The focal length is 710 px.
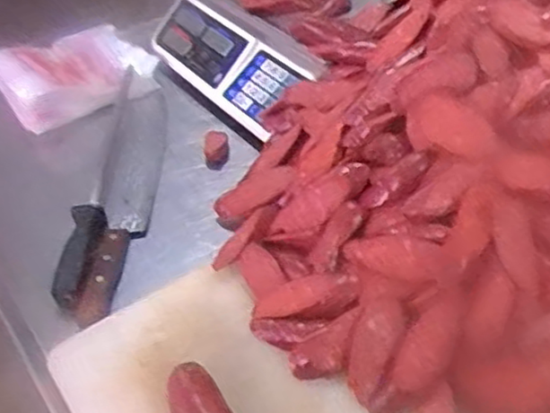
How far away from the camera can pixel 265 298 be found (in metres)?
0.648

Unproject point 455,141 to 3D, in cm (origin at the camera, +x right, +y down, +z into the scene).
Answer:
(15.7, -5.7, 61.6)

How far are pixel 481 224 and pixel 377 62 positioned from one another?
253 mm

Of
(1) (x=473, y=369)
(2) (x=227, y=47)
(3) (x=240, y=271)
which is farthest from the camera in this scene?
(2) (x=227, y=47)

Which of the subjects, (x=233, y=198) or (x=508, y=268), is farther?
(x=233, y=198)

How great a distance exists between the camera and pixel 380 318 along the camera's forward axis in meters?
0.580

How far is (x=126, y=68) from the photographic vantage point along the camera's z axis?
38.22 inches

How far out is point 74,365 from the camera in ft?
2.087

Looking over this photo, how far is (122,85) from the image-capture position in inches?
37.75

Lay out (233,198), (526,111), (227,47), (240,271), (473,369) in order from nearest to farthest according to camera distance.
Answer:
(473,369) < (526,111) < (240,271) < (233,198) < (227,47)

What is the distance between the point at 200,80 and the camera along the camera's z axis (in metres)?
0.911

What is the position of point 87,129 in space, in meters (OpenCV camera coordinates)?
(-0.245, -0.100, 0.946)

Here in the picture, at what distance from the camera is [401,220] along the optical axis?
608 millimetres

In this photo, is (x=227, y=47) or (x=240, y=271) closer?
(x=240, y=271)

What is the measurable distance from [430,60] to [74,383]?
44.0 cm

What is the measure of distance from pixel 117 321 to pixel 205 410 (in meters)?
0.158

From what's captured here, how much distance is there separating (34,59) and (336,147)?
1.533ft

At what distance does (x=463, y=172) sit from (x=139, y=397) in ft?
1.091

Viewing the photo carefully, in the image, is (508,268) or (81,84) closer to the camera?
(508,268)

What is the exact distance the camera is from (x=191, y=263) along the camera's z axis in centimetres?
73.5

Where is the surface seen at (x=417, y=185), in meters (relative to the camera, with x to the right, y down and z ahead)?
(0.125, -0.018, 0.618)

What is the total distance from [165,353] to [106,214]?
0.686 ft

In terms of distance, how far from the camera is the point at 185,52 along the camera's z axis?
3.137ft
